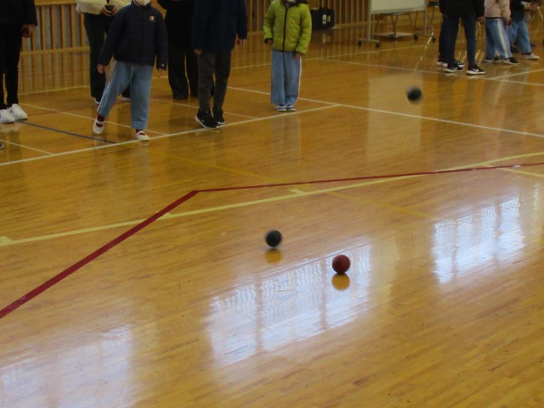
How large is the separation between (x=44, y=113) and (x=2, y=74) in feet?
2.47

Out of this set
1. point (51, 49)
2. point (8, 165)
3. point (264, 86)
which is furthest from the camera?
point (51, 49)

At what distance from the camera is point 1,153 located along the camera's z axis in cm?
859

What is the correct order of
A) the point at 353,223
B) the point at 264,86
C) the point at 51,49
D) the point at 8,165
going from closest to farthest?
1. the point at 353,223
2. the point at 8,165
3. the point at 264,86
4. the point at 51,49

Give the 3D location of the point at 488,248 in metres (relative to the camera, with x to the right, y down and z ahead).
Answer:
(1.36, 0.28, 6.01)

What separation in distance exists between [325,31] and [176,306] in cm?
1469

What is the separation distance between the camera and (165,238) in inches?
246

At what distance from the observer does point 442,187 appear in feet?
24.3

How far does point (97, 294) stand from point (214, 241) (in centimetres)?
109

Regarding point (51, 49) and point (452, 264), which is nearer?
point (452, 264)

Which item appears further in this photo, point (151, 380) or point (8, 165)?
point (8, 165)

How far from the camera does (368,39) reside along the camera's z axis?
17.2m

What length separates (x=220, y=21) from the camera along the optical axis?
947cm

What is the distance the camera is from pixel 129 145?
8.96m

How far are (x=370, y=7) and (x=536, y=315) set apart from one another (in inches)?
490

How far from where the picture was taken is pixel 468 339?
4673mm

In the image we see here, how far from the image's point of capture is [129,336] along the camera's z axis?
15.5 ft

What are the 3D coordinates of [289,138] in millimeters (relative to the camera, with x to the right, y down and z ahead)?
(172, -637, 9251)

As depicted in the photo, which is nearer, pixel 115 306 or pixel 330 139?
pixel 115 306

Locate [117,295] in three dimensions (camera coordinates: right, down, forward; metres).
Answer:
(-0.84, 0.49, 5.26)

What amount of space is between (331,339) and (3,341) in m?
1.58

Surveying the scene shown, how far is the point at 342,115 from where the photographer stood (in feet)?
34.4

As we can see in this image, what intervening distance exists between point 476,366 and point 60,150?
5.34 meters
